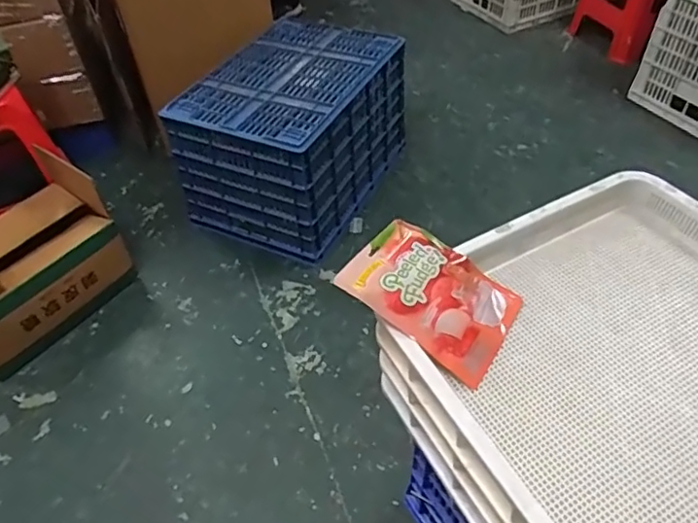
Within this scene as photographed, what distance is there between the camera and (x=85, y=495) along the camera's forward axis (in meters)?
1.245

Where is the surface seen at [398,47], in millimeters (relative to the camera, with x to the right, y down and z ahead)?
(148, -645, 1716)

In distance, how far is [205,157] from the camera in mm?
1589

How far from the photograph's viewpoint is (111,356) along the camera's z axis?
1486 millimetres

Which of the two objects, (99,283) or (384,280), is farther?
(99,283)

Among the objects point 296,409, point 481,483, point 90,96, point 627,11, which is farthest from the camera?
point 627,11

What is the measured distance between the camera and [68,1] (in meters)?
1.799

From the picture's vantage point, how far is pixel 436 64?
8.080 ft

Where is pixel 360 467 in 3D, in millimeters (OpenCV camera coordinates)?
(25, 459, 1272)

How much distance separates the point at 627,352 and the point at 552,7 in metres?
2.317

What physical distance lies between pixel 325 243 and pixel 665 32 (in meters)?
1.400

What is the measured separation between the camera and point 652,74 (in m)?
2.051

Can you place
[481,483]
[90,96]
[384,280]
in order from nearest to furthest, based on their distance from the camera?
1. [481,483]
2. [384,280]
3. [90,96]

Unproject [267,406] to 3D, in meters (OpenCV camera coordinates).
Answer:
(-0.196, 0.351, 1.378)

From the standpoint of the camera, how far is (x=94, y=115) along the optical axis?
6.332 ft

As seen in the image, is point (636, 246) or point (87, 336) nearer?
point (636, 246)

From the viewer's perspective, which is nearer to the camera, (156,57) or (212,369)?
(212,369)

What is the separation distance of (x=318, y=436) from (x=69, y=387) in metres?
0.643

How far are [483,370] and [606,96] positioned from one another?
186.4cm

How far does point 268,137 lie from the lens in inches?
56.35

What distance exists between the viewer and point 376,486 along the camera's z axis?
124.1 cm

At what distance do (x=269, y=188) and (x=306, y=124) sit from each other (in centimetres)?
21.3

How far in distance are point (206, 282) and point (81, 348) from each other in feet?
1.215
